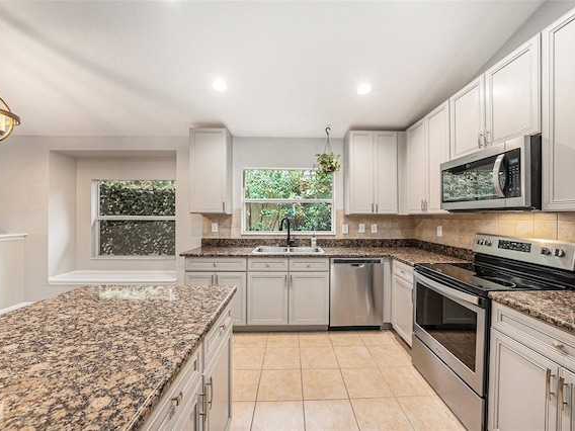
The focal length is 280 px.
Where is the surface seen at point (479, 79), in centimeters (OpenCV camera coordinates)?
(146, -103, 204)

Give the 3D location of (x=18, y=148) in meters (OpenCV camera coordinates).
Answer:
(-3.51, -0.88, 3.84)

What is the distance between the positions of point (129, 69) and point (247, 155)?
159 centimetres

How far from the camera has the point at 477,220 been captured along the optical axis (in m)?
2.52

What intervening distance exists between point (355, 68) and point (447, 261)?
198 cm

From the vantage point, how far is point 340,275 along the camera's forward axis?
3.13m

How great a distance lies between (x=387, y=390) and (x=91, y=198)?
4.53 m

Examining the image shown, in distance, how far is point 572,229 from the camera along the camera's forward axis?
65.1 inches

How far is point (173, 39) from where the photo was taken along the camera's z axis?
2.36 m

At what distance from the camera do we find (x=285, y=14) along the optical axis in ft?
6.87

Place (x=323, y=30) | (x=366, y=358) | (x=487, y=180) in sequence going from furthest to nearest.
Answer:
(x=366, y=358), (x=323, y=30), (x=487, y=180)

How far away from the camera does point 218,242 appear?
3.83 m

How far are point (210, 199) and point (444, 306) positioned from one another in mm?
2709

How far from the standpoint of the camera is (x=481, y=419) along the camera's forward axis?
1570 millimetres

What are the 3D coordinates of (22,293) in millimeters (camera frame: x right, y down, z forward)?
(-3494, 1041, 3875)

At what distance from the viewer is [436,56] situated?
2364 millimetres

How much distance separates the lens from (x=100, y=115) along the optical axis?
344 centimetres

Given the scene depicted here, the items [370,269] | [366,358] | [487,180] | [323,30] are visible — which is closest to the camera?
[487,180]

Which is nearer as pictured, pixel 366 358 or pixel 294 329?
pixel 366 358

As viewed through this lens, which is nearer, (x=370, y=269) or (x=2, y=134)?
(x=2, y=134)

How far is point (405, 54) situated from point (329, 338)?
9.43 ft

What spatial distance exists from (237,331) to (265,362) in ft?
2.59
